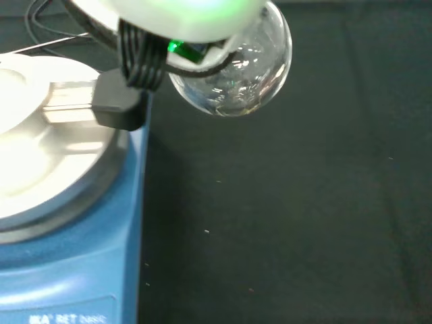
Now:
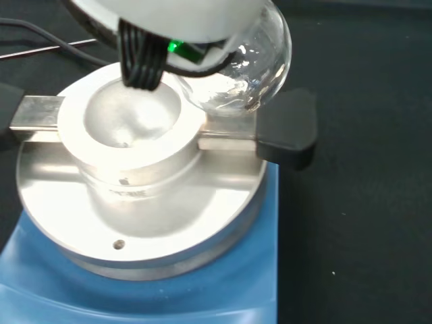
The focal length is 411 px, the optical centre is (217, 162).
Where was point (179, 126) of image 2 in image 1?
[23, 102]
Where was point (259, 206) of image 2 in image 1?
[116, 171]
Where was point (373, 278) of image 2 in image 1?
[240, 230]
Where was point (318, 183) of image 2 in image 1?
[197, 157]
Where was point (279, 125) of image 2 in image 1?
[112, 93]
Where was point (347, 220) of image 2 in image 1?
[221, 185]
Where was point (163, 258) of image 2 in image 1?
[15, 218]
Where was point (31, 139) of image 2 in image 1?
out of view
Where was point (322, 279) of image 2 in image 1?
[195, 236]
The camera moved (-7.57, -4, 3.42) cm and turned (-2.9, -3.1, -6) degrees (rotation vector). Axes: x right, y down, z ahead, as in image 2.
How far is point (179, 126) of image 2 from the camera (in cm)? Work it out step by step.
Same point in image 1: (23, 102)
Lens distortion: small
Corrected for the turn = (23, 102) rotated by (2.9, 3.1, 6) degrees = (56, 64)
Parallax in x = 56 - 179 = -123 px
Pixels from centre = 56 - 217 = -161 px
Depth = (focal length * move right - pixels from centre * move ahead) / parallax = (411 * (-7.57) - (-161) * 3.42) / (-123) = (-3111.27 - (-550.62)) / (-123) = -2560.65 / (-123) = 20.8 cm
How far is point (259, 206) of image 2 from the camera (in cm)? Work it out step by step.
Same point in image 1: (116, 171)
Lens distortion: small
Corrected for the turn = (116, 171) rotated by (2.9, 3.1, 6) degrees = (140, 141)
Parallax in x = 140 - 259 = -119 px
Pixels from centre = 140 - 217 = -77 px
Depth = (focal length * move right - pixels from centre * move ahead) / parallax = (411 * (-7.57) - (-77) * 3.42) / (-119) = (-3111.27 - (-263.34)) / (-119) = -2847.93 / (-119) = 23.9 cm
